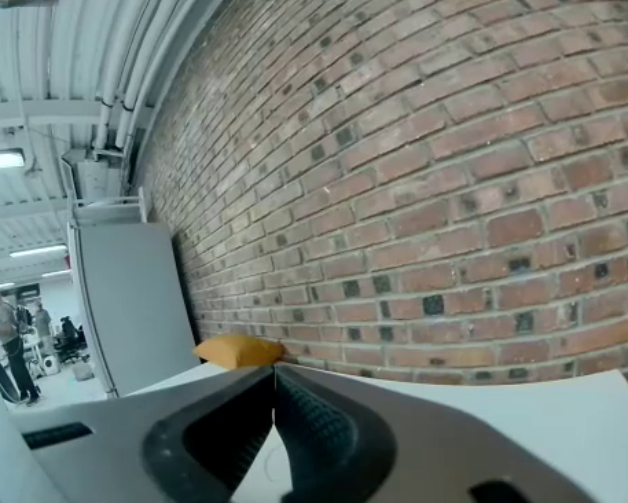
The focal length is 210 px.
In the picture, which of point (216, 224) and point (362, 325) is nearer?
point (362, 325)

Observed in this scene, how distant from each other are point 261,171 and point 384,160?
0.381 meters

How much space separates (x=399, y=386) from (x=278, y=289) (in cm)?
43.7

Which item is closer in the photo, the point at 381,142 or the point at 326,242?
the point at 381,142

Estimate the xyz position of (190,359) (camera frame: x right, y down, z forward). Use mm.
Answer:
(-682, 614, 944)

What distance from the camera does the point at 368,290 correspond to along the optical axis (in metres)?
0.487

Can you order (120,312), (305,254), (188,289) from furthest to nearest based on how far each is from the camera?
(188,289) → (120,312) → (305,254)

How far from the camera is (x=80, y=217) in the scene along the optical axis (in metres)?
1.046

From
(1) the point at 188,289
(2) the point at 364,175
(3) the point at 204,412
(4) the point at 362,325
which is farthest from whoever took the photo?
(1) the point at 188,289

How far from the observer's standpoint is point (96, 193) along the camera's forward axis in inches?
67.02

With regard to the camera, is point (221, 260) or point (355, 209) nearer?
point (355, 209)

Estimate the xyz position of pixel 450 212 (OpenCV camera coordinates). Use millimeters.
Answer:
(262, -77, 379)

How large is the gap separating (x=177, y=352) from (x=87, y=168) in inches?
87.28

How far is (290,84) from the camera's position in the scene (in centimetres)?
53.6

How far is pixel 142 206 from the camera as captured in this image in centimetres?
133.4

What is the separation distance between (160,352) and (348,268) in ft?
3.422

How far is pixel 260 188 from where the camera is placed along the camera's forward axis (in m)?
0.654

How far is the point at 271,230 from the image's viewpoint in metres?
0.645

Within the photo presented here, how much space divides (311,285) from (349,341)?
18.4 centimetres

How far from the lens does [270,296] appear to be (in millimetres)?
681

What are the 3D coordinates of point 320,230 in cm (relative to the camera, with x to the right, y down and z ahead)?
(1.8, -5.5, 54.3)

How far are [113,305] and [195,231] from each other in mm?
570

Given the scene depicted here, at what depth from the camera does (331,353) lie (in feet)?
1.837
